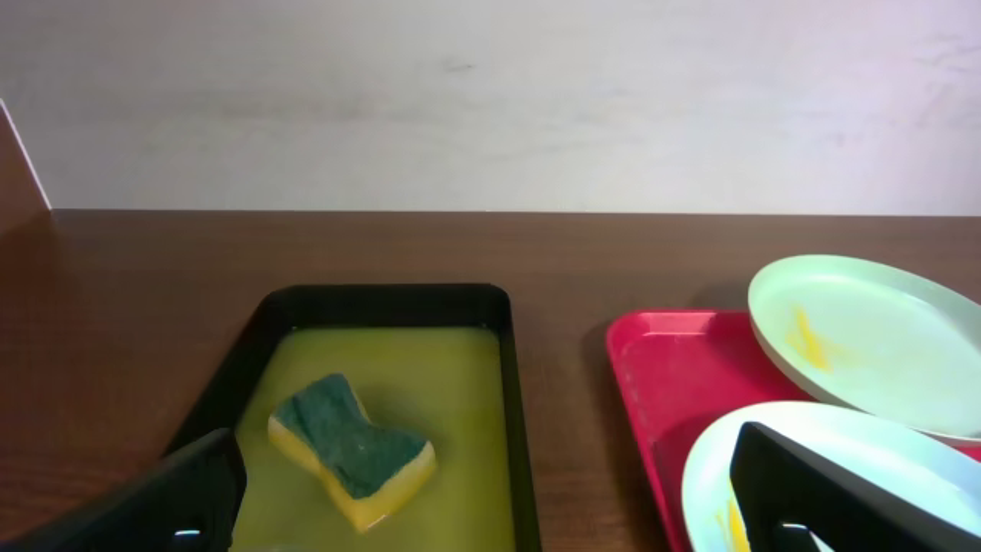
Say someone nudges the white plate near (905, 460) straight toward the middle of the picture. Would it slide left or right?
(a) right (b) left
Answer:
b
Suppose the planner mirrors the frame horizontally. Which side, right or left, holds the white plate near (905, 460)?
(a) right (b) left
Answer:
b
